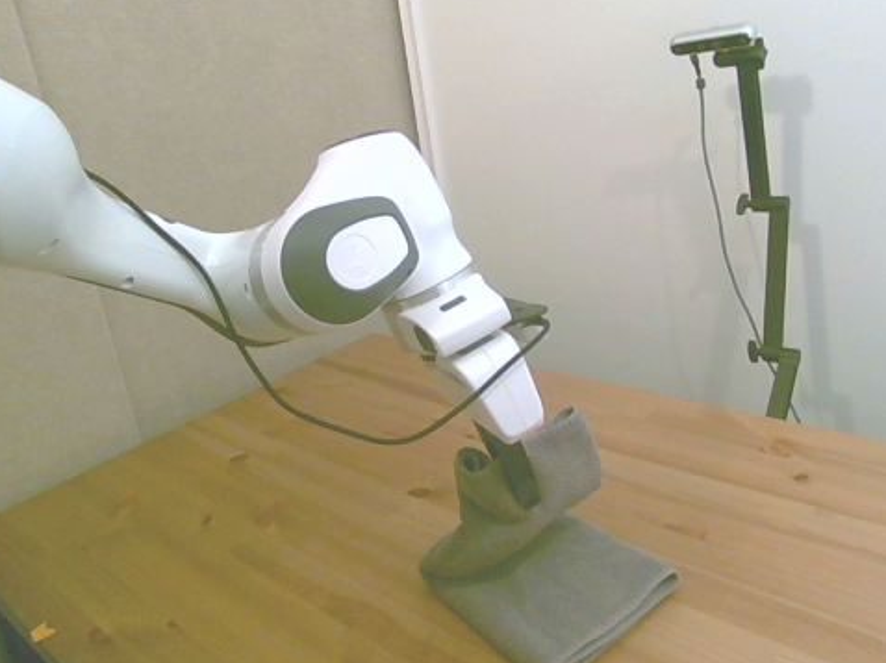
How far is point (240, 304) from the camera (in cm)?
55.3
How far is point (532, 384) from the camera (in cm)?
54.5
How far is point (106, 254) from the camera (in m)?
0.513
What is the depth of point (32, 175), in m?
0.396
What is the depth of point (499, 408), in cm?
53.6
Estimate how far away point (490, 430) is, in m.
0.618
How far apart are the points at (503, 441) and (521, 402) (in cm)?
9.7
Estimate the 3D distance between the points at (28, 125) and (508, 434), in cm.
36.3
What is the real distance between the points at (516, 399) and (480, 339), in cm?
5.0
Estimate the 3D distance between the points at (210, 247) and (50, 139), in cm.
18.0
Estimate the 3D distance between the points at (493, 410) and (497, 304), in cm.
7.8
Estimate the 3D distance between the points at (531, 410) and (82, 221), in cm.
33.3
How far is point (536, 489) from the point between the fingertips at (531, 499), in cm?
1.4
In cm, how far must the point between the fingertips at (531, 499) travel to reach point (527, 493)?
1.5
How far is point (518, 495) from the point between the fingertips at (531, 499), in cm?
1.8
